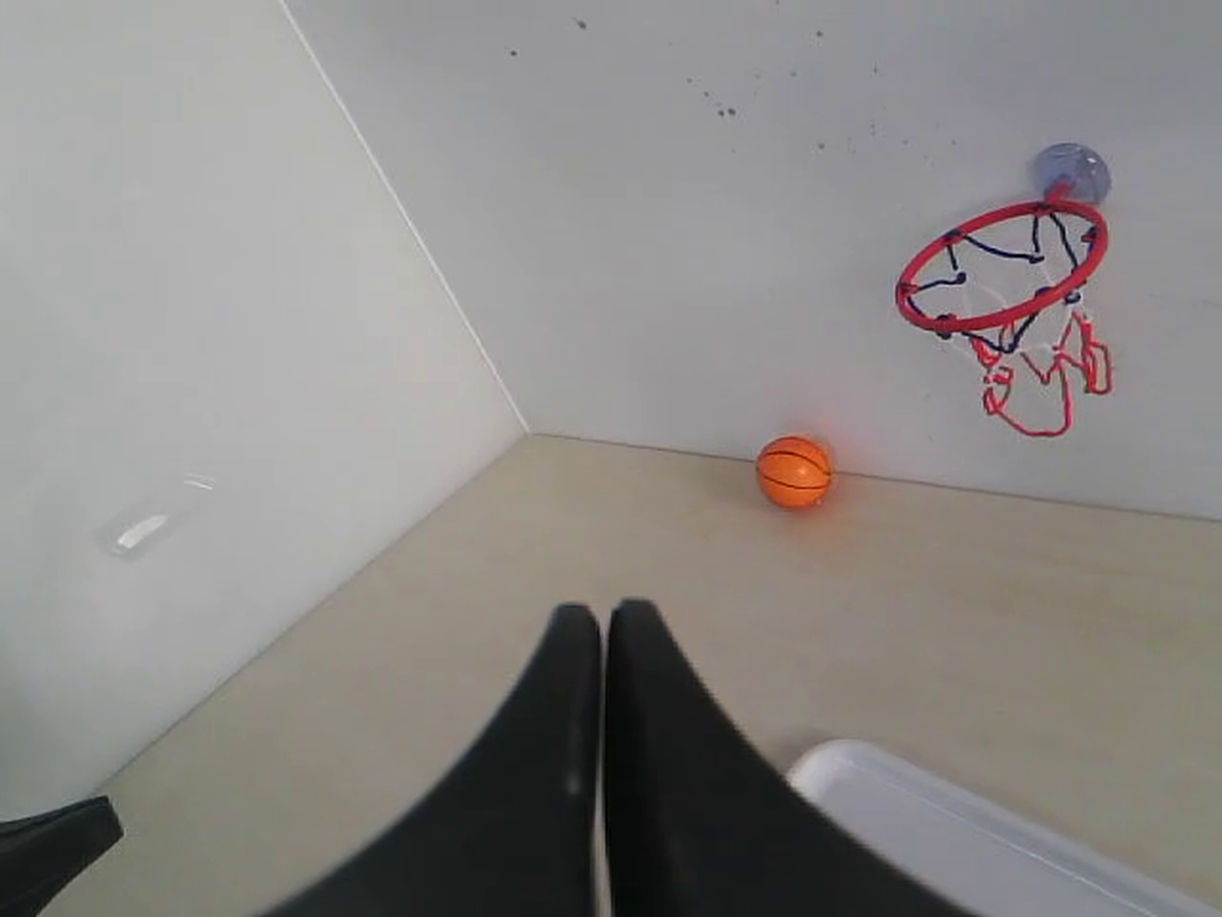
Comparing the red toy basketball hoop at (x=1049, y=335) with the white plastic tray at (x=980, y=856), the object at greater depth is the red toy basketball hoop.
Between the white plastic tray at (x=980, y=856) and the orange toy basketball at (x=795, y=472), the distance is 13.0 inches.
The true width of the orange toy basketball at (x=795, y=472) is 2.3 inches.
